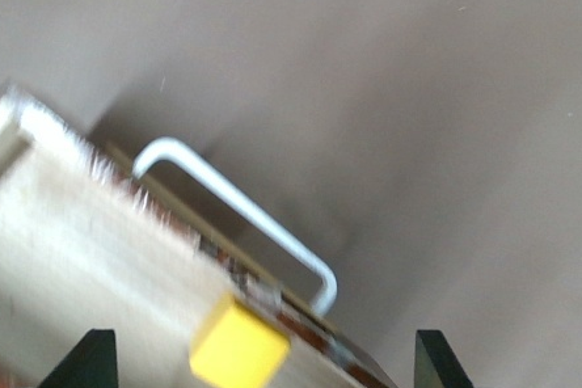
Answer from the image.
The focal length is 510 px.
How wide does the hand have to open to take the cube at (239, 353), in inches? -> 2.3 in
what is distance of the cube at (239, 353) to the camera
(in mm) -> 333 mm
